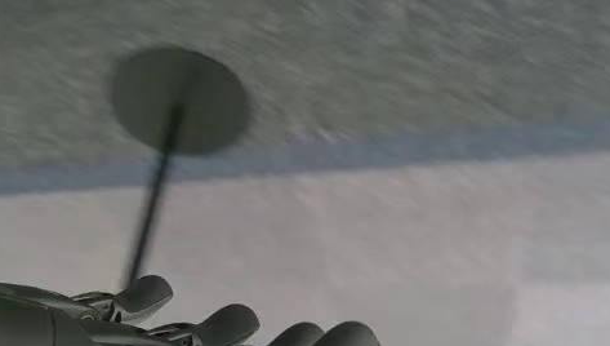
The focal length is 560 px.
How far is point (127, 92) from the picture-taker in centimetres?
105.7

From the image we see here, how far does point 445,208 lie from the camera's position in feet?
4.288

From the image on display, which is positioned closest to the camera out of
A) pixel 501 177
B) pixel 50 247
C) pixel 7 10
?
pixel 7 10

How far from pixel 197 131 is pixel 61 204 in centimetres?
48.0

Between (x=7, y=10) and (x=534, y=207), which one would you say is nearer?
(x=7, y=10)

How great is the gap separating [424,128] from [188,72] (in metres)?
0.466

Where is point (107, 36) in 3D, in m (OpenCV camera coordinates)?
(-0.352, -0.243, 0.960)

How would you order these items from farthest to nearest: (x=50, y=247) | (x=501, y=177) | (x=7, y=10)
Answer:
(x=50, y=247)
(x=501, y=177)
(x=7, y=10)

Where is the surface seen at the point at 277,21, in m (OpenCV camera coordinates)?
(-0.048, -0.252, 0.934)

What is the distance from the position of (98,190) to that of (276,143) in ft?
1.549

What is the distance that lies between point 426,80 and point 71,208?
910 millimetres

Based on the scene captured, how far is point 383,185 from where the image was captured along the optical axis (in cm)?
125.0

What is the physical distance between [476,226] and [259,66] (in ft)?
2.202

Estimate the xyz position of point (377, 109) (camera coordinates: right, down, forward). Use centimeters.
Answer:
(13.2, -12.0, 108.1)

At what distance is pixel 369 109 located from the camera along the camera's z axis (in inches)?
42.60

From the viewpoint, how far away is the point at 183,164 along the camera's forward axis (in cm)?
121.8

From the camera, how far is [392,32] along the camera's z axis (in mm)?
950

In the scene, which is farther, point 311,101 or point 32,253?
point 32,253

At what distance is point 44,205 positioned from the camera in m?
1.355

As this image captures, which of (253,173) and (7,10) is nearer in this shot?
(7,10)

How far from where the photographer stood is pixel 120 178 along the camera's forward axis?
1.263 meters

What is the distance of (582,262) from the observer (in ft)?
4.790

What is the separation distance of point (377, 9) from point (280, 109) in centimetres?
27.2
